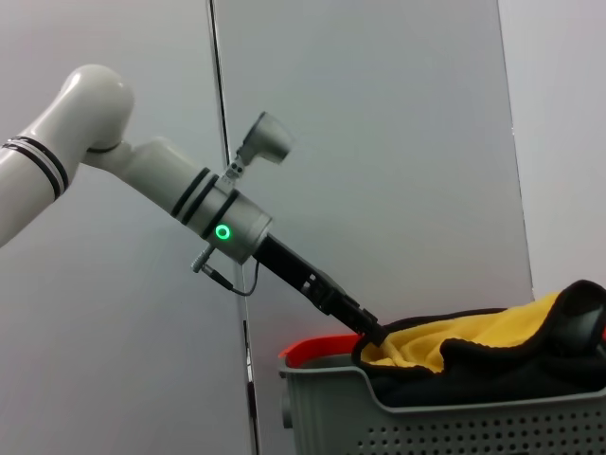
- the storage box located at (427, 418) range from camera: 46.7 cm
- spatial distance the pale wall located at (379, 141) to the point at (187, 70): 26.3 cm
- relative depth the pale wall located at (379, 141) wrt the point at (83, 100): 28.5 cm
